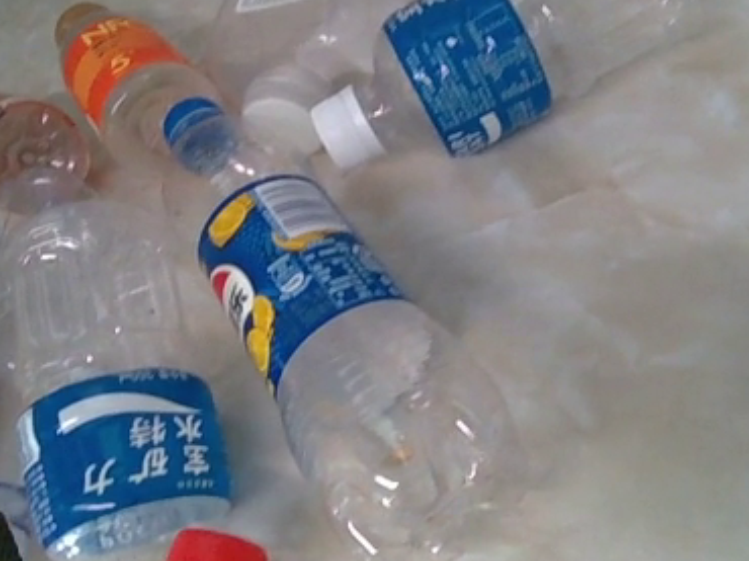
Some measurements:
If a portrait-mode effect kept the foreground crisp and blurred the background, which of the orange-label bottle seen at 114,47 or the blue-labelled bottle seen at 401,436 would end up blurrier?
a: the orange-label bottle b: the blue-labelled bottle
a
If the orange-label bottle seen at 114,47 were picked up and set down right beside the blue-labelled bottle seen at 401,436, would it have moved mostly away from the camera or toward the camera?
a: toward the camera b: away from the camera
a
If you sort the blue-labelled bottle seen at 401,436 and the orange-label bottle seen at 114,47 by x ascending, which is at index 0, the blue-labelled bottle seen at 401,436 or the orange-label bottle seen at 114,47?
a: the blue-labelled bottle b: the orange-label bottle
b
Dragging the mouse pointer from the orange-label bottle seen at 114,47 to the blue-labelled bottle seen at 401,436 in this image, which way would it move, left or right?
a: left b: right
b
